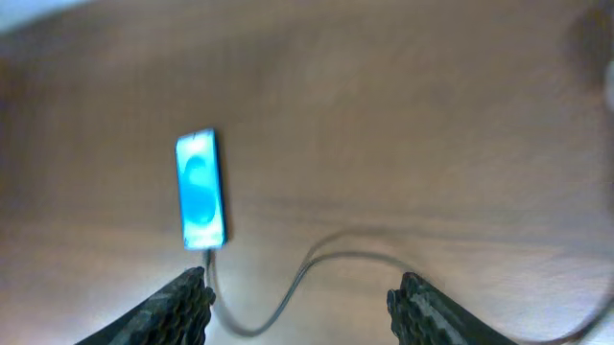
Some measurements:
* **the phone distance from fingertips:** 37 cm
